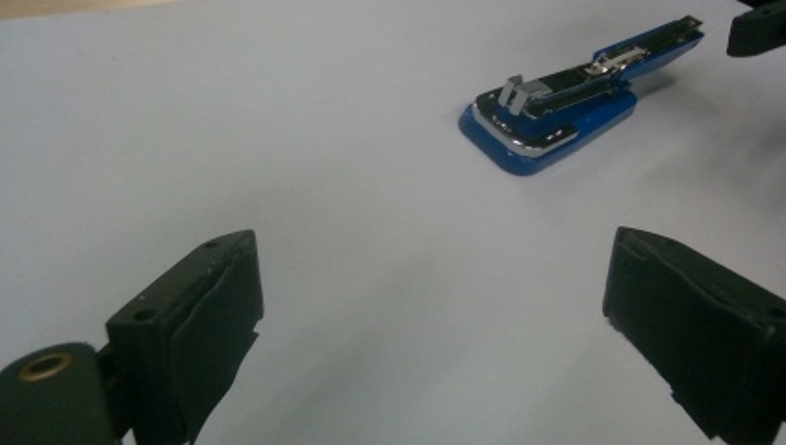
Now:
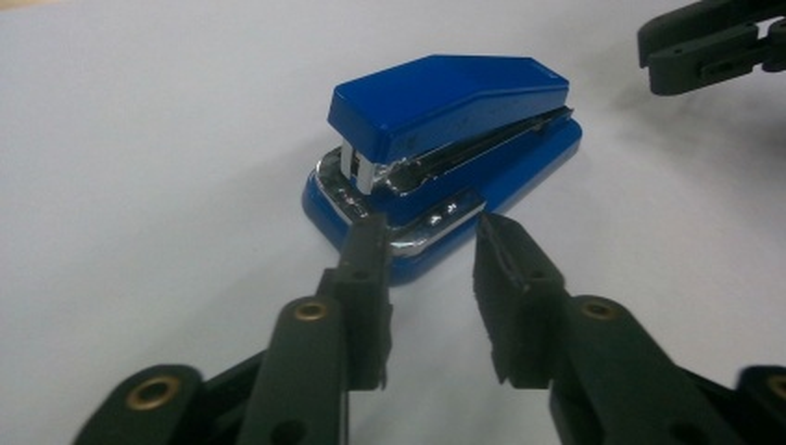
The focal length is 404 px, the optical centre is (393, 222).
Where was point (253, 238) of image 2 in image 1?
[433, 143]
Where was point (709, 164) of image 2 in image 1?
[731, 130]
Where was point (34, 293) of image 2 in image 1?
[323, 157]
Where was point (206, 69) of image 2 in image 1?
[379, 43]
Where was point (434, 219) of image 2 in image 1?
[549, 137]
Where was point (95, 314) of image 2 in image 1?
[358, 170]
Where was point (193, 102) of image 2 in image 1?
[377, 63]
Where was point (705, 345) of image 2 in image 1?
[714, 228]
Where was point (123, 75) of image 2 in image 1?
[329, 43]
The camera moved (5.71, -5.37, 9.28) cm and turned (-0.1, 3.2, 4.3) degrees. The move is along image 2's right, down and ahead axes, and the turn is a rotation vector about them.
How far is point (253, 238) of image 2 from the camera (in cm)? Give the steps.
In image 1: (433, 143)
Lens distortion: small
Without the rotation = (433, 143) rotated by (0.1, -3.2, -4.3) degrees = (404, 141)
Parallax in x = 404 - 253 = 151 px
Pixels from centre = 404 - 393 = 11 px
Depth = (focal length * move right - pixels from centre * move ahead) / parallax = (404 * 5.71 - 11 * 9.28) / 151 = (2306.84 - 102.08) / 151 = 2204.76 / 151 = 14.6 cm
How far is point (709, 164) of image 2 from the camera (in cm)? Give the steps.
In image 1: (731, 130)
Lens distortion: small
Without the rotation = (731, 130) rotated by (0.1, -3.2, -4.3) degrees = (687, 110)
Parallax in y = 110 - 164 = -54 px
Pixels from centre = 110 - 222 = -112 px
Depth = (focal length * move down - pixels from centre * move ahead) / parallax = (404 * (-5.37) - (-112) * 9.28) / (-54) = (-2169.48 - (-1039.36)) / (-54) = -1130.12 / (-54) = 20.9 cm
